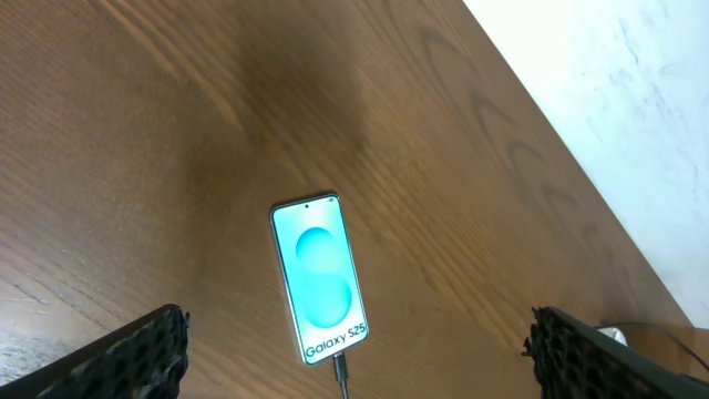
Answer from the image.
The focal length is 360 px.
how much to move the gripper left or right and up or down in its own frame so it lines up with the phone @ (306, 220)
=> 4.6 cm left and 8.9 cm down
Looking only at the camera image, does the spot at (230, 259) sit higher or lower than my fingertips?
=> higher
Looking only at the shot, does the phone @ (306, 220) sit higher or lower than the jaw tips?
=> higher
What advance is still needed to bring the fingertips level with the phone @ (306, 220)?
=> ~21.7 cm
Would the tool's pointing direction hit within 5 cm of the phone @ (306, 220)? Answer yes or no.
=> no
